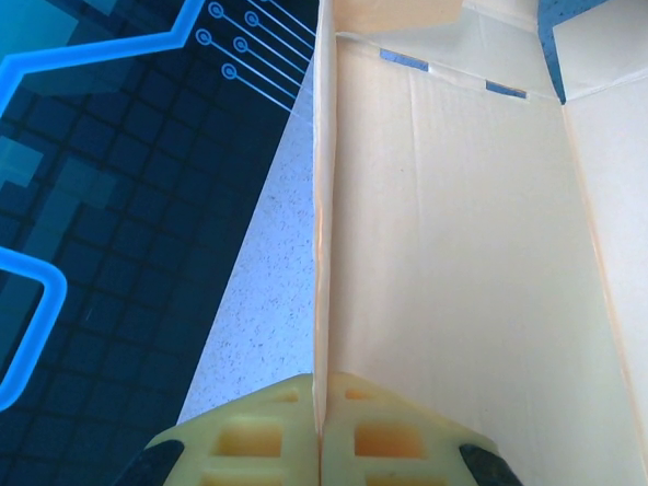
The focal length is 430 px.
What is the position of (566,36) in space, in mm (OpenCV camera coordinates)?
(102, -87, 179)

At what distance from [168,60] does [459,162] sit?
0.390 m

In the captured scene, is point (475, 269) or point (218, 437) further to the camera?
point (475, 269)

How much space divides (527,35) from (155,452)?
203 millimetres

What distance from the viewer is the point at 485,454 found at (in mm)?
61

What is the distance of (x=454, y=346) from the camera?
0.411 ft

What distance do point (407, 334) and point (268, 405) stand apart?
0.187 feet

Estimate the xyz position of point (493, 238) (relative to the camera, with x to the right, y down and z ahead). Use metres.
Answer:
(0.055, -0.002, 0.141)

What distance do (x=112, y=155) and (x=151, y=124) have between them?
5.1cm

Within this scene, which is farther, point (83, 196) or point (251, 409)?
point (83, 196)

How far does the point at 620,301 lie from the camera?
0.467 ft

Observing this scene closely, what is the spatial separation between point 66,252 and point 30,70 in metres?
0.163

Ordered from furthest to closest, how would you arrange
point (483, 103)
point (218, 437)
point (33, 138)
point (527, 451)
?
point (33, 138)
point (483, 103)
point (527, 451)
point (218, 437)

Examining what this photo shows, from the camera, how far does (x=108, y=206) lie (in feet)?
1.309

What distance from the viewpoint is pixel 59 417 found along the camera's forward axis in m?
0.371

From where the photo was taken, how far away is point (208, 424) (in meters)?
0.068

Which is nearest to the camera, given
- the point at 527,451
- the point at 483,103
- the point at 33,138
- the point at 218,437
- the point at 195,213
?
the point at 218,437

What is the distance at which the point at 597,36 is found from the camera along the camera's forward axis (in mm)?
172

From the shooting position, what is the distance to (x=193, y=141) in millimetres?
447

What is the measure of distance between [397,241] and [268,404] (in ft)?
0.225

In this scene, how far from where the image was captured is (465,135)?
15.0 centimetres

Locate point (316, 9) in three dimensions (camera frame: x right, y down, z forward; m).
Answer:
(-0.009, -0.299, 0.541)

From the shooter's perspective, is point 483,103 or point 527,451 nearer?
point 527,451
